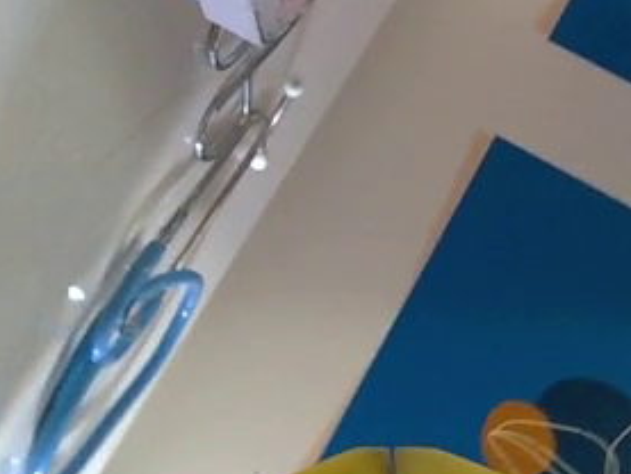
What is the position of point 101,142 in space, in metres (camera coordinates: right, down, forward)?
(-0.081, -0.036, 0.346)

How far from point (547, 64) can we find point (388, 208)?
208mm

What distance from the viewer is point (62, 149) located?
31.8cm

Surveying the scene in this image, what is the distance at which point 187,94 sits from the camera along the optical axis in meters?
0.404

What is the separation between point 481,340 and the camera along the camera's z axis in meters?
0.746

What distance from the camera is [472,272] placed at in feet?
2.496

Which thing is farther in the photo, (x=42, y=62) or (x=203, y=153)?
(x=203, y=153)

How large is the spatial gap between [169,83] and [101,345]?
13.3 centimetres

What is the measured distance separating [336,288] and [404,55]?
225 millimetres

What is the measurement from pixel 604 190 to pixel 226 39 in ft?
1.585

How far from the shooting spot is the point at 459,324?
749 millimetres

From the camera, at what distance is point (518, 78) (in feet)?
2.655

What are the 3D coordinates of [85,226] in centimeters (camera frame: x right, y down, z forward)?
(-9.4, -0.5, 37.7)

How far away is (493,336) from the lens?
748 mm

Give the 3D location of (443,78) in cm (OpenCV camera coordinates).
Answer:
(11.7, -14.5, 80.6)

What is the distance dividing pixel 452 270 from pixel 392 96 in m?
0.166

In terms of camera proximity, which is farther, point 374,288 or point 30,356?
point 374,288

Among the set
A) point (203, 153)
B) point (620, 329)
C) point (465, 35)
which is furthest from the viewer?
point (465, 35)

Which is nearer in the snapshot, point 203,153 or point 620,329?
point 203,153

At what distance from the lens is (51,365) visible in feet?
1.403

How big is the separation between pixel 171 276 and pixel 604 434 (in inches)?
16.56

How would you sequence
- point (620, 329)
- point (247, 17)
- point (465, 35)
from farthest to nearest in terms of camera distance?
point (465, 35) → point (620, 329) → point (247, 17)

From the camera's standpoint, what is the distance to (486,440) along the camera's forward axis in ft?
2.383
